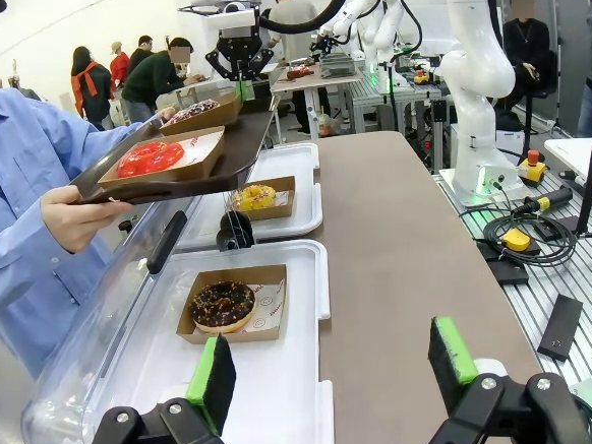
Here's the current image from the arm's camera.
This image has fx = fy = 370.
How far off is the surface at x=231, y=295 from whoever took this picture in inches? Reply in plain English.

Somewhere near 20.1 in.

Say which is more distant from the camera: the surface at x=386, y=10 or the surface at x=261, y=194. Reply in plain English.

The surface at x=386, y=10 lies farther out.

how much further is the surface at x=103, y=385 than the surface at x=59, y=442 from the cam
[inches] Reply in plain English.

Estimated 8.1 in.

How much more depth does the surface at x=485, y=241 have than the surface at x=3, y=274 in inches? Reply in plain English.

Roughly 16.1 in.

